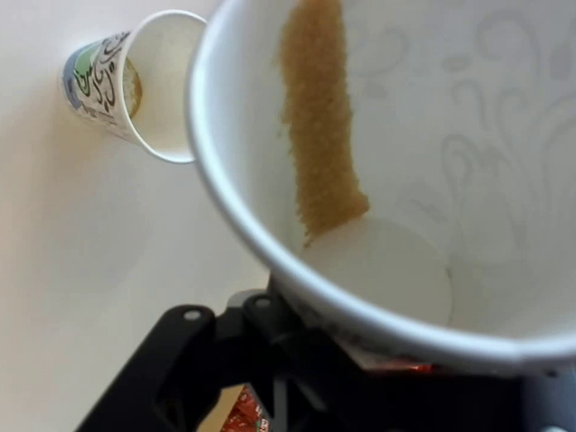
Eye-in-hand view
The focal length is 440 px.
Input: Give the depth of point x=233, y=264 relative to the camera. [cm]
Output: 49.2 cm
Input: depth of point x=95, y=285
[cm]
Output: 37.8 cm
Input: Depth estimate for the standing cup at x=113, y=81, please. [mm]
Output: 252 mm
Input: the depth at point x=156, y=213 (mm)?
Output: 406 mm
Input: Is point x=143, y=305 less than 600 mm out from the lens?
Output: yes
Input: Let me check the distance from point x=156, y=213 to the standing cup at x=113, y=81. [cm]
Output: 17.3 cm
